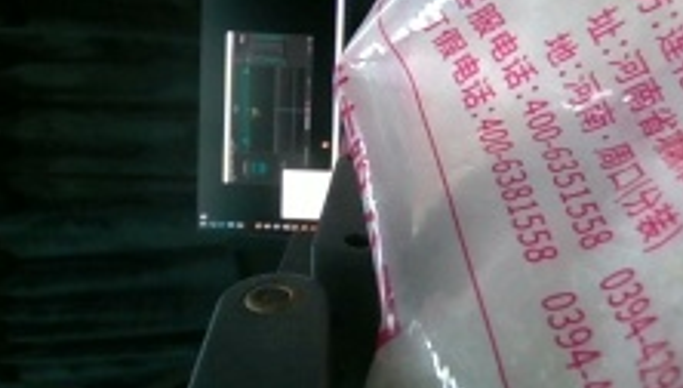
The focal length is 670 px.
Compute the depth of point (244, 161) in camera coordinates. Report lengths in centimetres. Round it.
Its depth is about 188 centimetres.
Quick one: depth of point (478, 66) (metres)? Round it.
About 0.10 metres.
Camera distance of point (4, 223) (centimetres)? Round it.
The depth is 217 centimetres.
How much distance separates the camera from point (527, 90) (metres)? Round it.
I'd estimate 0.09 metres.
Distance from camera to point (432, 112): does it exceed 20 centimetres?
No.
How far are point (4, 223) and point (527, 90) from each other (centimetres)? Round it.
Roughly 233 centimetres.
